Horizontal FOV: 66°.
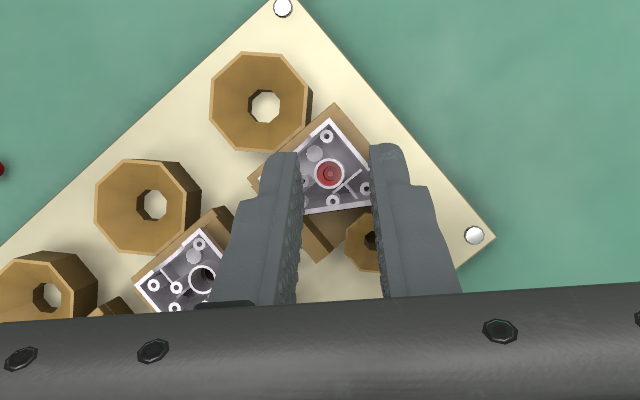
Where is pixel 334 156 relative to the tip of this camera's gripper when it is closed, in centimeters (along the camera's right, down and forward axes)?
(0.0, -0.8, 2.1)

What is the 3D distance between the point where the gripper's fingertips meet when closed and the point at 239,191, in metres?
0.058

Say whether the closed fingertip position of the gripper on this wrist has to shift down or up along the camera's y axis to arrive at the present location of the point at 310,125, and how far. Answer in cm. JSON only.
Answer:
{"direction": "up", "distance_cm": 1.9}

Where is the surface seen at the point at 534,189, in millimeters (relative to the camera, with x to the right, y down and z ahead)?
(89, -4, 204)

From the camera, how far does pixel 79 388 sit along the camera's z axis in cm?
6.8

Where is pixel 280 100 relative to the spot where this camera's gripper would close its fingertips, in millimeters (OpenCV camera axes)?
(-21, -31, 30)

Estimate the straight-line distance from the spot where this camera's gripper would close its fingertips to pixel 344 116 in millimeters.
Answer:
27

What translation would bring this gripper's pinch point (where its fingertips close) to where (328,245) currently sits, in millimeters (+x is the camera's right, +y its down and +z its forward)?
(-2, 26, 21)

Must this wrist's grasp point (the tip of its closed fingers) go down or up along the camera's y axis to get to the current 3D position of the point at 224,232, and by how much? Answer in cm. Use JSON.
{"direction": "down", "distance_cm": 2.1}

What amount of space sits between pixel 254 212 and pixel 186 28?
121 mm

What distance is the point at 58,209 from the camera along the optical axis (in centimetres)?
21.4

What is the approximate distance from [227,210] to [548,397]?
0.160 meters

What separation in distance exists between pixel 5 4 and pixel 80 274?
125mm

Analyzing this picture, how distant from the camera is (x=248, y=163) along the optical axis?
0.671ft

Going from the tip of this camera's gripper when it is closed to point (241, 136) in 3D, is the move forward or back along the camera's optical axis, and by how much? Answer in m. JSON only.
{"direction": "forward", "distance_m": 0.026}

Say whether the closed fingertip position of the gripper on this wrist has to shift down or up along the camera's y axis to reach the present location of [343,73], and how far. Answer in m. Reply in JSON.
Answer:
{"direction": "up", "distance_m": 0.043}

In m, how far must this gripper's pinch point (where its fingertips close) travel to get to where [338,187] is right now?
0.014

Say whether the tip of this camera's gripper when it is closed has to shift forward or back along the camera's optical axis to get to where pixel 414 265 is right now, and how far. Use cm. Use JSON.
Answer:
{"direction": "back", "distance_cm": 6.2}

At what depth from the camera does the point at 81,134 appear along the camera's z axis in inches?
8.64

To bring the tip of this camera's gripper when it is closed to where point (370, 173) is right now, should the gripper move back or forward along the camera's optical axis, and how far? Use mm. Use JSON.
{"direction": "back", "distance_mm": 21}
